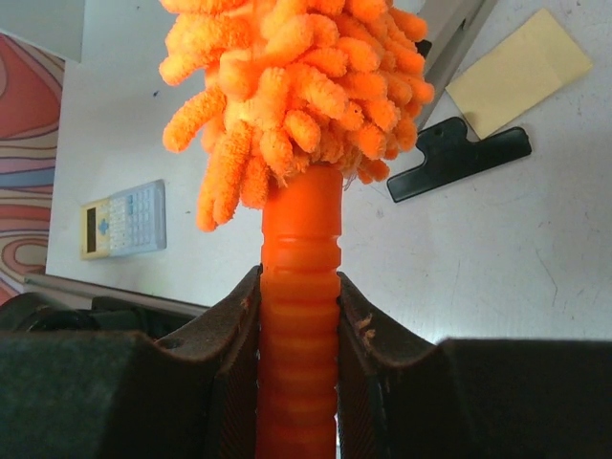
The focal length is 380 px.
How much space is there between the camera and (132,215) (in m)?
0.456

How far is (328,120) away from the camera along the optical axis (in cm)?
10.0

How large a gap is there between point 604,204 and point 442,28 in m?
0.153

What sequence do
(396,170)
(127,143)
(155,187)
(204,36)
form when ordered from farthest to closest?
(127,143) → (155,187) → (396,170) → (204,36)

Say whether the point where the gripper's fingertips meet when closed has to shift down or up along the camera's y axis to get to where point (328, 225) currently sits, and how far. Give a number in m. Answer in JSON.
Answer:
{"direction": "up", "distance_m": 0.020}

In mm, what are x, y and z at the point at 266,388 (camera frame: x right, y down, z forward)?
(-11, 45, 108)

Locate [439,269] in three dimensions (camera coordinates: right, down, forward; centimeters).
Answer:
(10.1, 2.7, 28.4)

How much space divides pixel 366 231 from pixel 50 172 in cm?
59.9

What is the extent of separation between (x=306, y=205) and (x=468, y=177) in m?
0.210

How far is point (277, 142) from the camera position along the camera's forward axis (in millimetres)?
94

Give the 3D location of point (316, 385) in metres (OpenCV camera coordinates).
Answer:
(0.003, 0.043, 0.107)

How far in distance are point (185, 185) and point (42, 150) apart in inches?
14.82

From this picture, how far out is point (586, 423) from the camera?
0.031m

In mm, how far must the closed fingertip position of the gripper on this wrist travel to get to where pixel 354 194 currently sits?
187

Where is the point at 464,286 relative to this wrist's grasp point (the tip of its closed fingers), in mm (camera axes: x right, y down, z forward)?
(117, 21, 125)

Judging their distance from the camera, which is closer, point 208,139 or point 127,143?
point 208,139

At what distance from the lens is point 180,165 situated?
442 mm

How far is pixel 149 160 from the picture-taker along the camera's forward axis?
47.2cm

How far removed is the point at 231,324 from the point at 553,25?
29.1 centimetres

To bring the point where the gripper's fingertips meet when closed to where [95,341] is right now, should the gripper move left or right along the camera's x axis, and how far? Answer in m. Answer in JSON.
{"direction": "left", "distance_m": 0.018}

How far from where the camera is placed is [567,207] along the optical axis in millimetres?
245

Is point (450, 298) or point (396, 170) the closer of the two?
point (450, 298)

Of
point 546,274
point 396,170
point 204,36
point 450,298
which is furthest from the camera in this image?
point 396,170

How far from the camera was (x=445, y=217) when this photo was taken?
284mm

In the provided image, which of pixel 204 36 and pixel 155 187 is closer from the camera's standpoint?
pixel 204 36

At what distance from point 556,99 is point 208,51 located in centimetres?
25.1

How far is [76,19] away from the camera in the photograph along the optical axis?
1.874 feet
